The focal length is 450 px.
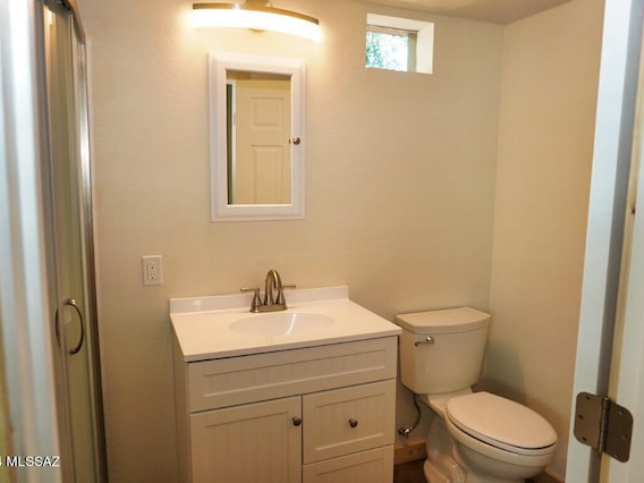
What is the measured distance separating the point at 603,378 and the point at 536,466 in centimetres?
131

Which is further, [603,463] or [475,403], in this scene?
[475,403]

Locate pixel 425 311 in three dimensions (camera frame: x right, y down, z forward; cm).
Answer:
(54, 36, 234)

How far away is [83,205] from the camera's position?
1.50 metres

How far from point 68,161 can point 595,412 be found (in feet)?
4.19

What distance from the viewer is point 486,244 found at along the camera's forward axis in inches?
96.7

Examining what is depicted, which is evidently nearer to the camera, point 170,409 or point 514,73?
point 170,409

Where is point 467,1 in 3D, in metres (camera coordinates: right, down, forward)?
(0.65, -1.07, 2.02)

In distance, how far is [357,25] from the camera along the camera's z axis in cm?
203

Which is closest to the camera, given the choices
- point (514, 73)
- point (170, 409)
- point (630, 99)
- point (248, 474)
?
point (630, 99)

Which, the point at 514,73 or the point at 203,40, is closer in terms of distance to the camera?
the point at 203,40

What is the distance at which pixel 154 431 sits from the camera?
190 cm

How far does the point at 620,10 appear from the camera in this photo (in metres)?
0.62

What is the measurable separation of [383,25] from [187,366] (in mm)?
1754

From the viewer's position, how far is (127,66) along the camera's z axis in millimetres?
1716

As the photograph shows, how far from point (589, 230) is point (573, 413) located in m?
0.29

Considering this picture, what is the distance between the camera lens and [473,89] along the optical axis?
230cm

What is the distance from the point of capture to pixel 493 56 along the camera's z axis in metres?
2.32

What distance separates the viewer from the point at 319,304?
6.78 feet

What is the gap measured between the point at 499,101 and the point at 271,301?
1569mm

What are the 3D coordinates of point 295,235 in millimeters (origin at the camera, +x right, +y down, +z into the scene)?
(-120, -28, 2039)

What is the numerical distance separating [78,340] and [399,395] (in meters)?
1.58

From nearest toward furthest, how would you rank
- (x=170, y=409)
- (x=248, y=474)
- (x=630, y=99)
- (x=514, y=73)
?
(x=630, y=99), (x=248, y=474), (x=170, y=409), (x=514, y=73)
